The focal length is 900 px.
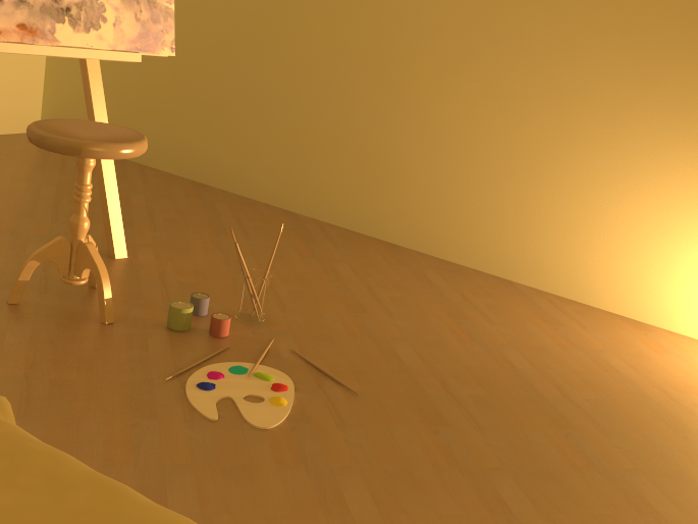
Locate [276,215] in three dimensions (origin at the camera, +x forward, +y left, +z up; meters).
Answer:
(4.24, 0.34, 0.22)

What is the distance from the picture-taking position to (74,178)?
426 cm

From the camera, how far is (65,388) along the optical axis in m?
2.30

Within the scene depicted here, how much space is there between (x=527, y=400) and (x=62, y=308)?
4.70 ft

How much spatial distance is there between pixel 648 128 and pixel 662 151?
0.10 meters

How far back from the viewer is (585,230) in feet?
12.1

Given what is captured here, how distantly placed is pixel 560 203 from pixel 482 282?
1.51ft

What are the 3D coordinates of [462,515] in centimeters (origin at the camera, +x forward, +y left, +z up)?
(205, -25, -56)

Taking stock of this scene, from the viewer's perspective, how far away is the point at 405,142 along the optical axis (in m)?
4.00

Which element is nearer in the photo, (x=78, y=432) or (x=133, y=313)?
(x=78, y=432)

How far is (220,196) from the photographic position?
4.42 meters

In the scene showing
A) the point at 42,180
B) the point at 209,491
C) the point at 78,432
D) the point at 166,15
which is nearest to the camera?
the point at 209,491

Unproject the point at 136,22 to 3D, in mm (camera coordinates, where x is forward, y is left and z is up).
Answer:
(3134, 749, 840)

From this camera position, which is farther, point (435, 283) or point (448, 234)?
point (448, 234)

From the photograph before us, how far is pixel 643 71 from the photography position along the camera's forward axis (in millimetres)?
3448

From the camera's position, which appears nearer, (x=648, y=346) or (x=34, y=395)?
(x=34, y=395)

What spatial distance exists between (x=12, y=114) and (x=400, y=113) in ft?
7.49

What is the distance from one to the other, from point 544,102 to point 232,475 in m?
2.23

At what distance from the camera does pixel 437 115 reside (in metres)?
3.90

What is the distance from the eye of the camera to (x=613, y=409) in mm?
2757

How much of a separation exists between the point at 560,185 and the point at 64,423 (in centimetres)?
229

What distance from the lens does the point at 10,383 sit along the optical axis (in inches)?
89.5

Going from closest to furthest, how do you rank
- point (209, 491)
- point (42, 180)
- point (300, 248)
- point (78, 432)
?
point (209, 491) → point (78, 432) → point (300, 248) → point (42, 180)
